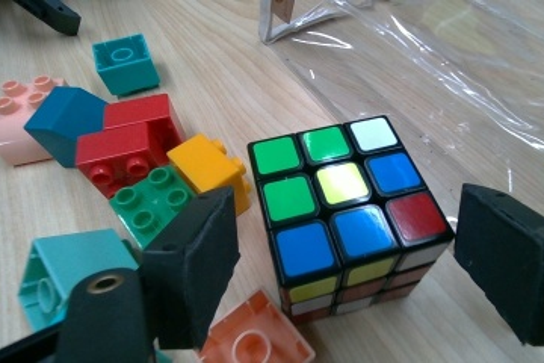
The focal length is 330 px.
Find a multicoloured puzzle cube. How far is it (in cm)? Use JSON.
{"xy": [360, 232], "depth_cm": 10.1}
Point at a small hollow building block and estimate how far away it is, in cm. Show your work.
Pixel: (21, 152)
Edge pixels: (17, 164), (35, 78)
Size in pixels = √((35 − 17)² + (164 − 78)²) = 88 px
True size ≈ 5.1 cm
Distance = focal length × true size ÷ size in pixels = 330 × 5.1 ÷ 88 = 19.1 cm
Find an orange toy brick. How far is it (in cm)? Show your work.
Pixel: (210, 171)
Edge pixels: (184, 142), (248, 206)
Size in pixels = √((248 − 184)² + (206 − 142)²) = 91 px
True size ≈ 4.3 cm
Distance = focal length × true size ÷ size in pixels = 330 × 4.3 ÷ 91 = 15.6 cm
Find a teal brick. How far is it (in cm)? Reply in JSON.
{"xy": [68, 257], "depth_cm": 12.5}
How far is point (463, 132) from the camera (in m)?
0.202
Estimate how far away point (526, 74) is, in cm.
23.6
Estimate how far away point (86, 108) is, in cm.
17.4
